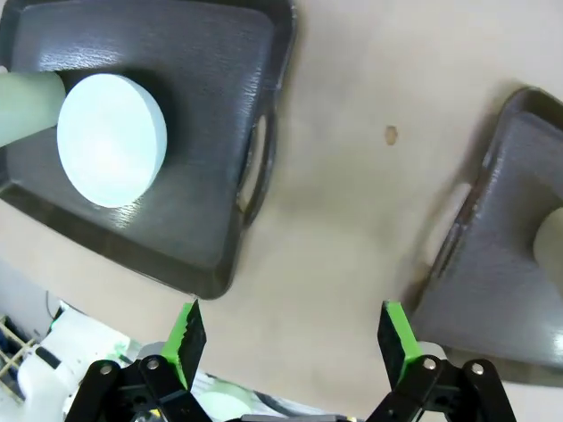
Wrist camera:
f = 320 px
Question: What's the distance to the surface at x=147, y=409 from the camera position?
Answer: around 8.8 cm

Question: Which is closer: the surface at x=487, y=370, the surface at x=135, y=93?
Answer: the surface at x=487, y=370

Question: How far would I have to move to get from the surface at x=380, y=400 to the surface at x=298, y=408 in a straight line?
Answer: around 31.6 cm

Question: From where the camera sits, does the surface at x=34, y=314 lie nearer than the surface at x=344, y=35?
Answer: no

Question: Let me know the depth of the surface at x=380, y=400.
Answer: around 35.9 cm

